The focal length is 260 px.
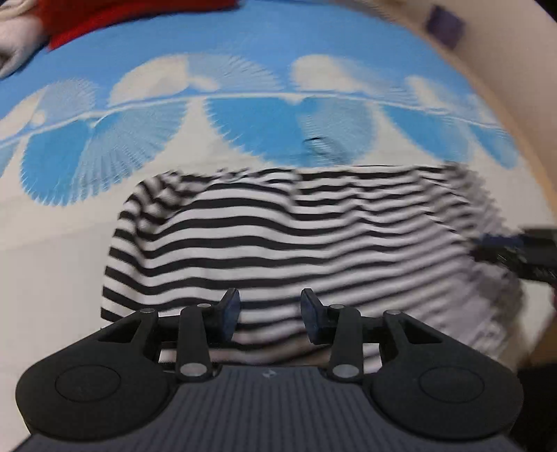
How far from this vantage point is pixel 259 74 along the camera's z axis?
372 mm

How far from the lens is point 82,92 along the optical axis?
0.301m

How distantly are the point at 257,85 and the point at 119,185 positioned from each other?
0.255 metres

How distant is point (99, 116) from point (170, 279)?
277mm

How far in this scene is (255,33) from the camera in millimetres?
451

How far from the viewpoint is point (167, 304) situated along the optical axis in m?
0.184

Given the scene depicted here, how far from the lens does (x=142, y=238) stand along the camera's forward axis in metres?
0.205

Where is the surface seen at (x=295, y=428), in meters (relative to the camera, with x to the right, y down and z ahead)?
(0.005, 0.040, 0.041)

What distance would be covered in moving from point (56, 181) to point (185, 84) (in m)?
0.235

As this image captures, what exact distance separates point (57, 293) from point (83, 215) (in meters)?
0.088

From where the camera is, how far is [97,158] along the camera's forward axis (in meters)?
0.254

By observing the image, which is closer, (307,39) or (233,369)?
(233,369)

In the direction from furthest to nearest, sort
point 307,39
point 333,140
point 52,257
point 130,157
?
point 307,39
point 333,140
point 130,157
point 52,257

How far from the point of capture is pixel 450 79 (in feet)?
1.911

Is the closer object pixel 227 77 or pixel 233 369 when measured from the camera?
pixel 233 369

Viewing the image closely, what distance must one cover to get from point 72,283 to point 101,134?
0.198 meters

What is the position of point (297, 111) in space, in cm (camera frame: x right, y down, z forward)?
(3.6, -17.1, 34.2)

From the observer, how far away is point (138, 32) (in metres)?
0.407

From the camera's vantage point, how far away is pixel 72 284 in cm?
19.1

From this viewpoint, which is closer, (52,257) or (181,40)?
(52,257)

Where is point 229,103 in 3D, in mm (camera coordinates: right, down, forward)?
(-60, -179, 328)

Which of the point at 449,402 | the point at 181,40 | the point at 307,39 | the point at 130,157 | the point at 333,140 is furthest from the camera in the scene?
the point at 307,39

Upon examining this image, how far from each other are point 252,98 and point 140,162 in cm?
18.3
